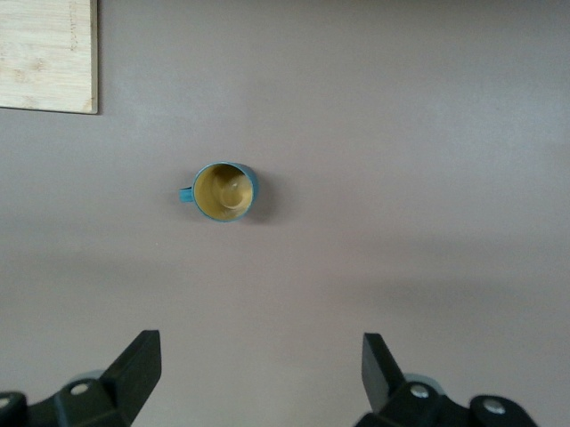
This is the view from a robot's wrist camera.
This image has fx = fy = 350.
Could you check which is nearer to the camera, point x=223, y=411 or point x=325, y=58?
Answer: point x=325, y=58
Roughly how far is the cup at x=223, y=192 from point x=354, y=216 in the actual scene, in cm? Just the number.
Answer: 21.6
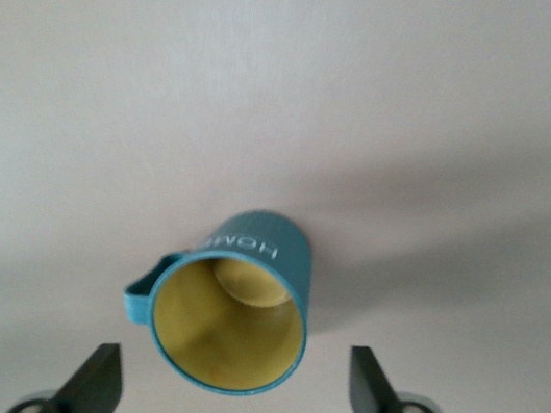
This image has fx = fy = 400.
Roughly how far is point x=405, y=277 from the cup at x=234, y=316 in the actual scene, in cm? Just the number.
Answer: 12.4
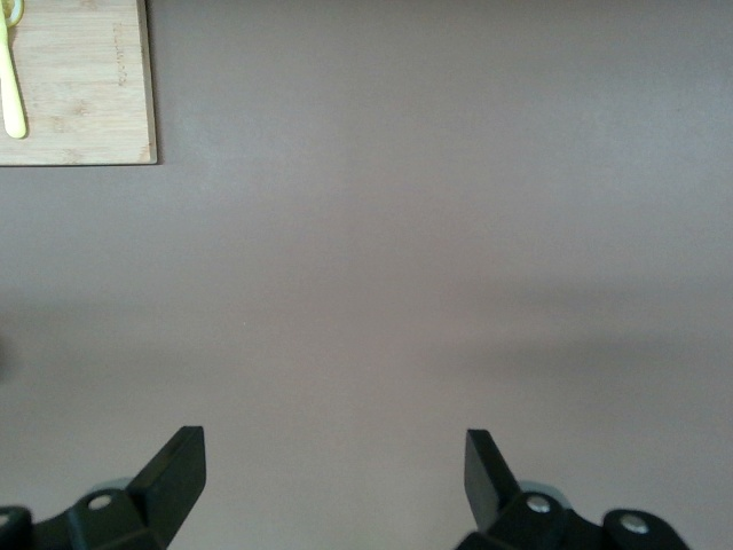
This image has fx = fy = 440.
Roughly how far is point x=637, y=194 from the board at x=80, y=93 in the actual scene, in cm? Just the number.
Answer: 67.5
